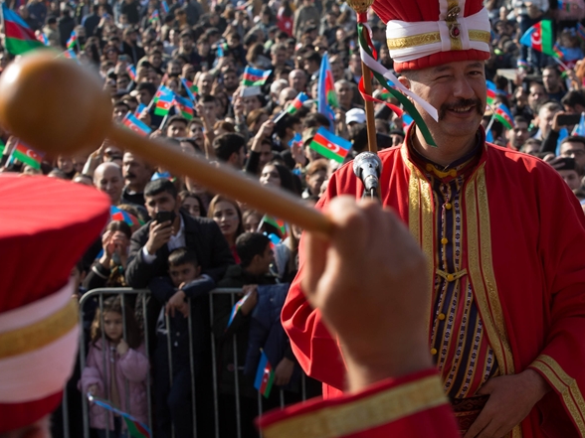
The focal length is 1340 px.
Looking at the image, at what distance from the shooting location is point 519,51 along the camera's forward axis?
16.8 m

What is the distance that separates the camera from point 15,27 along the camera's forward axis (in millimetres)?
15383

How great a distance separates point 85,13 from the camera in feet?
105

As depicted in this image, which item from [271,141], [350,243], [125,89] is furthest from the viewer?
[125,89]

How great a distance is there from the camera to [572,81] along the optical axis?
13885 millimetres

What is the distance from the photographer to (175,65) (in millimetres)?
18657

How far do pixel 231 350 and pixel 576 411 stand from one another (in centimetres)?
375

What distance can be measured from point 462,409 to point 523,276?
396 millimetres

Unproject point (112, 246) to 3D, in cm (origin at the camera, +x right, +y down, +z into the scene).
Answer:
(-99, 15, 744)

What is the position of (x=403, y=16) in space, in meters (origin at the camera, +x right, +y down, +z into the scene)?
(0.32, -0.59, 3.87)

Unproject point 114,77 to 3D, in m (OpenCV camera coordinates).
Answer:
(-2.28, -1.81, 17.19)

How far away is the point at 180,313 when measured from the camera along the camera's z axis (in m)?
7.04

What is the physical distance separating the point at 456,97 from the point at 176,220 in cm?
364

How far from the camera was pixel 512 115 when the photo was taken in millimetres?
12431

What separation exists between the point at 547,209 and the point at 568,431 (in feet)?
1.98

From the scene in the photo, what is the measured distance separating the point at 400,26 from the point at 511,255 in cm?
76

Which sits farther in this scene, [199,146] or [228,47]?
[228,47]

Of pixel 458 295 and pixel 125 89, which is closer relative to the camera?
pixel 458 295

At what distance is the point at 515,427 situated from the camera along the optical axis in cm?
358

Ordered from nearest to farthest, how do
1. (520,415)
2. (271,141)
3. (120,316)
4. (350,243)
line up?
(350,243) → (520,415) → (120,316) → (271,141)

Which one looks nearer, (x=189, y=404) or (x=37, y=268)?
(x=37, y=268)

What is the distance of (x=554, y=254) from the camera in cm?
365

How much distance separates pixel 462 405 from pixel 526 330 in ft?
0.88
